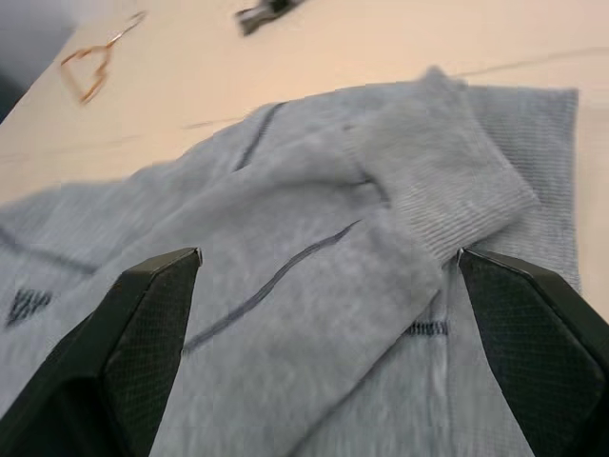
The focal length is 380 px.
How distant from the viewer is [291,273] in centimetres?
18.7

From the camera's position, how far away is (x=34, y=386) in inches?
2.17

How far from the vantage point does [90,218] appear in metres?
0.285

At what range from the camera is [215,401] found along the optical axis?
171mm

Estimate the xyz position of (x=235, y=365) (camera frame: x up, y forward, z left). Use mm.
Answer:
(-64, 175, 30)

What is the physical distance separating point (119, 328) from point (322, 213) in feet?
0.462

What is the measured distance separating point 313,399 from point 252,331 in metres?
0.045

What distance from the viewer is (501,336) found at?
0.082m

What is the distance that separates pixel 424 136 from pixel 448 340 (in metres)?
0.088

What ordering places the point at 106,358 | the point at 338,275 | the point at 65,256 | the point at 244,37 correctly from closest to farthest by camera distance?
the point at 106,358 < the point at 338,275 < the point at 65,256 < the point at 244,37

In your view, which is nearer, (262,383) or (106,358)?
(106,358)

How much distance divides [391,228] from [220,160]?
13.6 centimetres

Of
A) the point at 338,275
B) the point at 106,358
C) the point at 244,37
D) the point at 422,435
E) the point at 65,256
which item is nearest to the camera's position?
the point at 106,358

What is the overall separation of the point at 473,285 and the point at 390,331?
0.059 metres

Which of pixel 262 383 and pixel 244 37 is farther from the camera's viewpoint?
pixel 244 37

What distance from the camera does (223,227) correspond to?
8.77 inches

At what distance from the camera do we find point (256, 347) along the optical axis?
0.173 m

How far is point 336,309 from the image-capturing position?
0.536 feet

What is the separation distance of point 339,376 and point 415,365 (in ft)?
0.098

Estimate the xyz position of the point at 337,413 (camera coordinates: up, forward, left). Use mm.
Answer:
(-71, 144, -14)

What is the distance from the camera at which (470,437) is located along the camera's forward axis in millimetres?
124

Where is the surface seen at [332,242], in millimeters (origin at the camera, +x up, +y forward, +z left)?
(-7, 184, -16)

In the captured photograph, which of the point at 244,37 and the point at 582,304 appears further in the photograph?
the point at 244,37
